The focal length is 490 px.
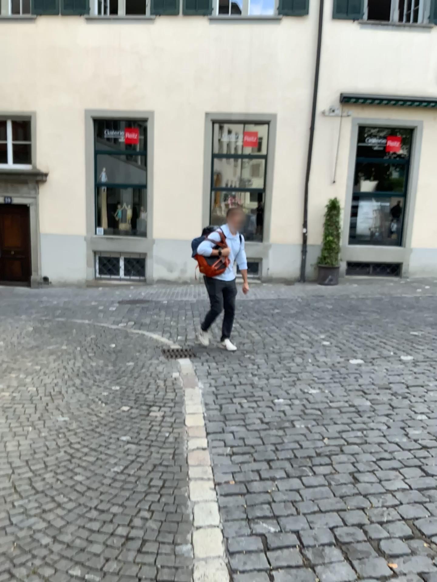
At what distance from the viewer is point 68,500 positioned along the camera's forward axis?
256 cm

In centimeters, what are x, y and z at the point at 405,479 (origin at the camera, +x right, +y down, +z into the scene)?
(105, 107, 275)

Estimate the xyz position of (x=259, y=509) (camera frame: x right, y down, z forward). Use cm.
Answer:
(20, 112, 248)

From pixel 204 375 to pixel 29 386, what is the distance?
1.62 meters

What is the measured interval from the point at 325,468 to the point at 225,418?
1.03m

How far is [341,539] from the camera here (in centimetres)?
223

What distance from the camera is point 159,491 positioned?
2.68m

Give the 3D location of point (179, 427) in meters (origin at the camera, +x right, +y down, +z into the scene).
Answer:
(-0.29, 1.01, 3.58)

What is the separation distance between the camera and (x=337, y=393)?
167 inches

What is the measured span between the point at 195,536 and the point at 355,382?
2647 millimetres

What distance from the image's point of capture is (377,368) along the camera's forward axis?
491 cm

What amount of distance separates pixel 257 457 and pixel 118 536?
108 centimetres

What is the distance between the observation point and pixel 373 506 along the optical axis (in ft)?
8.17

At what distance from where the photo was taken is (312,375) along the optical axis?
4.78 m

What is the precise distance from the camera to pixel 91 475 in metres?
2.84

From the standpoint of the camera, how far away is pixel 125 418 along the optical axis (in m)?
3.73
